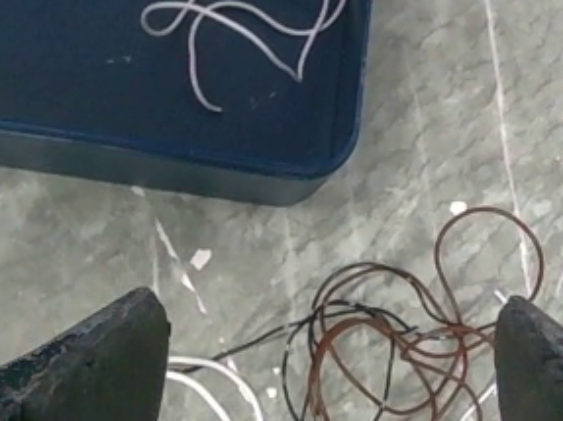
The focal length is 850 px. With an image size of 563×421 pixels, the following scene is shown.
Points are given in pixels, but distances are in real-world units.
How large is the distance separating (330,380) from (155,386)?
0.207 m

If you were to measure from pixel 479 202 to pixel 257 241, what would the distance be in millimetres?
99

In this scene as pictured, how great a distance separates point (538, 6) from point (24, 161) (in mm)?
238

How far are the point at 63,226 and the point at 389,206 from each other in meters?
0.132

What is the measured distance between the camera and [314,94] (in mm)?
359

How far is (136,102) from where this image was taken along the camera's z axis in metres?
0.347

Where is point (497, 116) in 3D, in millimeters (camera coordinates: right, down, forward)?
(98, -42, 375)

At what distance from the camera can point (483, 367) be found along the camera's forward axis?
354 millimetres

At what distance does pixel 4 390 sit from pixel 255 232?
250mm

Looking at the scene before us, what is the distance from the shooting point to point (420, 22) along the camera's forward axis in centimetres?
37.7

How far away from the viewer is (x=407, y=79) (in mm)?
371

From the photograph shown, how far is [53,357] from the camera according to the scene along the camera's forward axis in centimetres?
11.0

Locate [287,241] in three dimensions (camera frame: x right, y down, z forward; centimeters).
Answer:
(0.3, 1.3, 34.9)

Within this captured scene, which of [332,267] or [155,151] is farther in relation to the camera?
[332,267]

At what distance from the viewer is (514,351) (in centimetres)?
12.5

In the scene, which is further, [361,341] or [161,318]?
[361,341]

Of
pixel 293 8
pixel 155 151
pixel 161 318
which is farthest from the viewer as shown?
pixel 293 8

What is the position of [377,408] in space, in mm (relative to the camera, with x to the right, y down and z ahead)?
(40, 80, 342)

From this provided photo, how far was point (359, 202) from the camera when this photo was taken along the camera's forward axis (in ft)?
1.172

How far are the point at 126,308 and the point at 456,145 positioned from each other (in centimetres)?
26.1

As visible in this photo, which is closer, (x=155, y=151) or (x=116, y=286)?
(x=155, y=151)

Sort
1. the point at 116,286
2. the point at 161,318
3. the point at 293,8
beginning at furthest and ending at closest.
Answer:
1. the point at 293,8
2. the point at 116,286
3. the point at 161,318

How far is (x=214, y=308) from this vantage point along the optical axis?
340 millimetres
